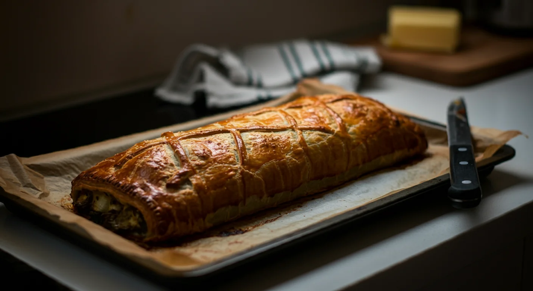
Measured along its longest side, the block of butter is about 4 inches.
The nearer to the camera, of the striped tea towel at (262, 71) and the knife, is the knife.
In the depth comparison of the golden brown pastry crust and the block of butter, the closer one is the golden brown pastry crust.
